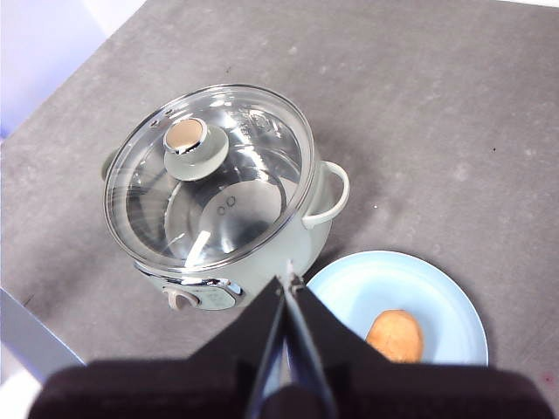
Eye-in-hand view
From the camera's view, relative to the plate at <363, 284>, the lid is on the left.
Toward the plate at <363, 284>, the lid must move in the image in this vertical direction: down.
